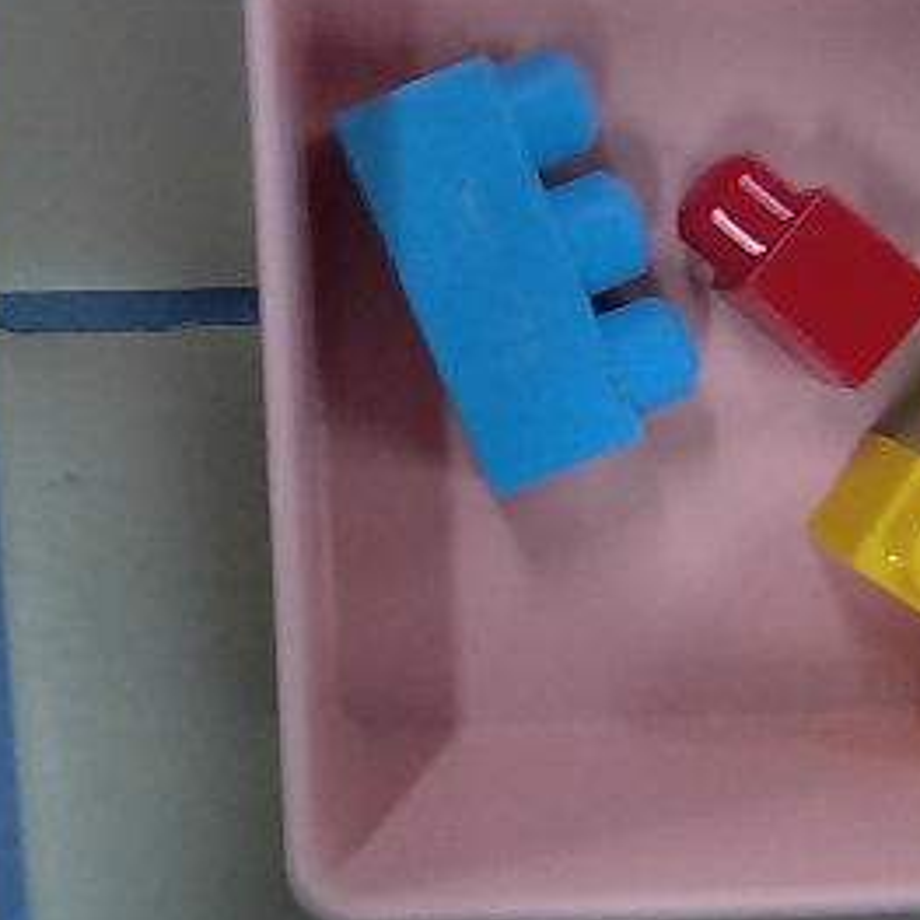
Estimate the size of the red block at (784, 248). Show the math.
Physical size ≈ 5.8 cm
Edges: (700, 177), (897, 345)
Size in pixels = √((897 - 700)² + (345 - 177)²) = 259 px
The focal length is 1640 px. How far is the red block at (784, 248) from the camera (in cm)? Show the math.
Depth = focal length × physical size / size in pixels = 1640 × 5.8 / 259 = 36.7 cm
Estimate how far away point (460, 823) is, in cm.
35.4
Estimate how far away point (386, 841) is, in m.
0.345
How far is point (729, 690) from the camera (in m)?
0.421
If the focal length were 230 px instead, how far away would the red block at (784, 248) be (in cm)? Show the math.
Depth = focal length × physical size / size in pixels = 230 × 5.8 / 259 = 5.2 cm
